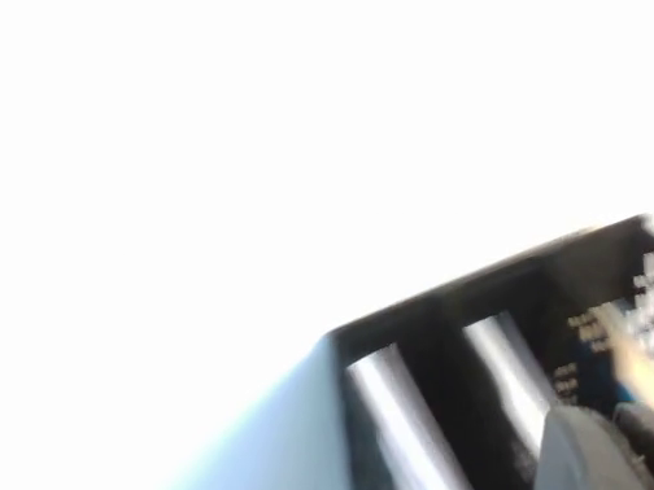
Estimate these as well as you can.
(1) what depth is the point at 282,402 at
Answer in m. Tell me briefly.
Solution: The point at 282,402 lies at roughly 0.547 m from the camera.
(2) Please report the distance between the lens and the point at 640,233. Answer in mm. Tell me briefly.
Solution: The z-distance from the camera to the point at 640,233 is 605 mm.
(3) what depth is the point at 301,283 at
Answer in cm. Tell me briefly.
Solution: From the viewpoint of this photo, the point at 301,283 is 49.2 cm away.
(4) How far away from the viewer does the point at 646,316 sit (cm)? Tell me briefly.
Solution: The camera is separated from the point at 646,316 by 64.1 cm.
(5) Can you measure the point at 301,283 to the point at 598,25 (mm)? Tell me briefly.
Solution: Measured in 3D, the distance from the point at 301,283 to the point at 598,25 is 240 mm.
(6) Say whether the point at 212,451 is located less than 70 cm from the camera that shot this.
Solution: yes
